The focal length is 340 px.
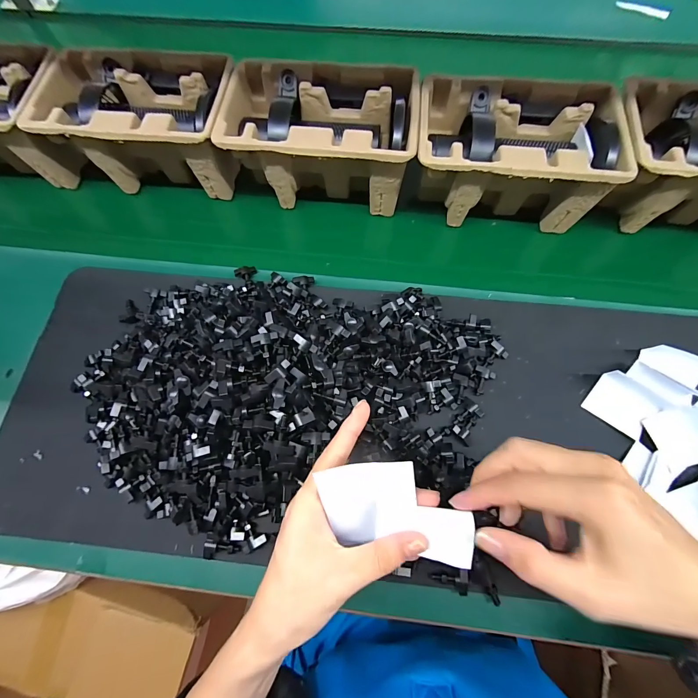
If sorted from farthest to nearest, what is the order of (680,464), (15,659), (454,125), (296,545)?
1. (15,659)
2. (454,125)
3. (680,464)
4. (296,545)

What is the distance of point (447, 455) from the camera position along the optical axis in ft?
1.092

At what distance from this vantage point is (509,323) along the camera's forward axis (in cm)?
39.2

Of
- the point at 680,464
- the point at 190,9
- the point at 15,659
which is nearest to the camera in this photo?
the point at 680,464

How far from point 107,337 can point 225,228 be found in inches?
8.68

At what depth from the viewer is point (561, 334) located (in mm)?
390

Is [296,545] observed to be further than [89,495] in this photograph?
No

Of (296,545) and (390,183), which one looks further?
(390,183)

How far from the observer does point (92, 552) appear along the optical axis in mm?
329

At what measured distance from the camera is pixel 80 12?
0.672 m

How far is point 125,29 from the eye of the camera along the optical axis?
774 millimetres

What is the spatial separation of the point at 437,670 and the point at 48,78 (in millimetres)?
720

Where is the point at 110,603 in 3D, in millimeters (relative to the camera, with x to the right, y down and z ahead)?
(-435, 465, 613)

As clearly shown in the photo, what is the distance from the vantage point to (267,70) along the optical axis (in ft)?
1.342

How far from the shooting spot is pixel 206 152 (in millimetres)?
396

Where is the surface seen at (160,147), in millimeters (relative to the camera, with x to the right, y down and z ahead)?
(-226, -241, 401)

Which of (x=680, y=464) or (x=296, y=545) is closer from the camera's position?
(x=296, y=545)

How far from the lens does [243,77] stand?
0.411 meters

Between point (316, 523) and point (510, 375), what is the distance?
0.889 feet

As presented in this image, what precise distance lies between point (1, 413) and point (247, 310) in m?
0.300

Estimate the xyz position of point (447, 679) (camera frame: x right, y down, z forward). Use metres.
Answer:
(0.068, 0.229, 0.232)

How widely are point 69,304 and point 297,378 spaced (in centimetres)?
32.4

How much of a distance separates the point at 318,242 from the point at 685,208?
0.487 metres
